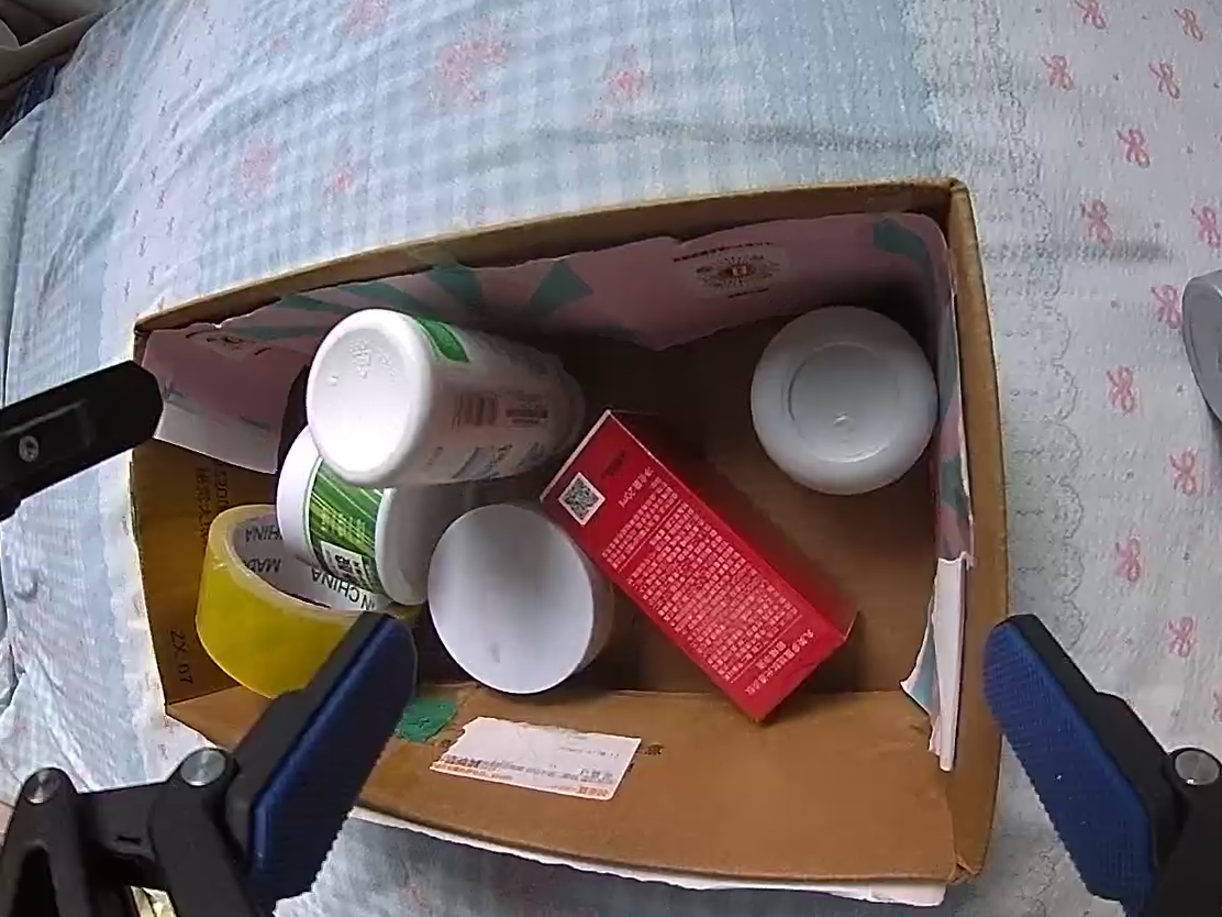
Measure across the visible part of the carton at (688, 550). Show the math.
Real span ≈ 10.3 cm
Edges: (581, 443), (812, 674)
Span in pixels = √((812 − 581)² + (674 − 443)²) = 327 px
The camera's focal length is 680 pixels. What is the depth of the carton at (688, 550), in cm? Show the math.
Depth = focal length × real span ÷ span in pixels = 680 × 10.3 ÷ 327 = 21.4 cm
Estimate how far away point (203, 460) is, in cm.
24.5
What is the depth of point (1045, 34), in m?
0.203
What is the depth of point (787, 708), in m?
0.213
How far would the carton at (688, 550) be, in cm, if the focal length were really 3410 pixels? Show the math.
Depth = focal length × real span ÷ span in pixels = 3410 × 10.3 ÷ 327 = 107.4 cm
